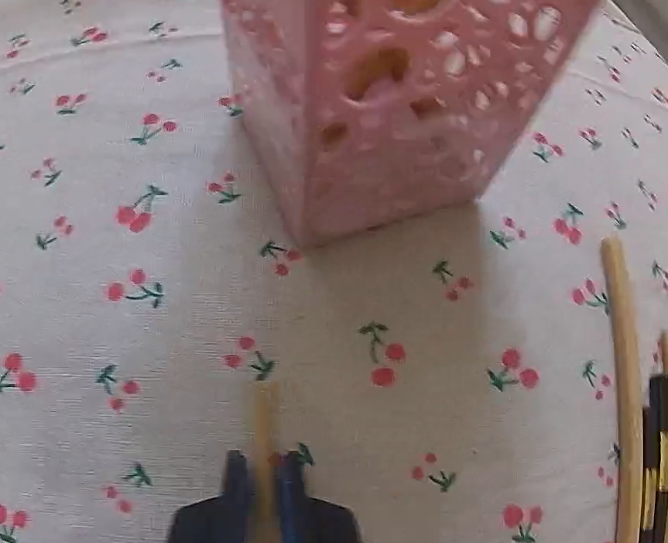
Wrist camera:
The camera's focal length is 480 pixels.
What's the depth of pixel (165, 341) in this frame?
[a] 0.27 m
[b] 0.13 m
Answer: [b] 0.13 m
how far is it pixel (165, 341) to pixel (485, 416)
[a] 0.16 m
[b] 0.09 m
Answer: [b] 0.09 m
I want to know how far pixel (74, 60) is from the camera.
[a] 0.50 m
[b] 0.29 m
[c] 0.17 m
Answer: [c] 0.17 m
Is pixel (591, 128) farther from the camera than pixel (75, 482), or is it the other way around?
[a] pixel (591, 128)
[b] pixel (75, 482)
Answer: [a] pixel (591, 128)
If I'm looking through this camera, how far away is pixel (485, 416)?
[a] 0.07 m
[b] 0.24 m
[c] 0.13 m
[d] 0.44 m
Answer: [c] 0.13 m
does the camera sit more than 0.3 m from pixel (299, 259)
[a] No
[b] Yes
Answer: [a] No
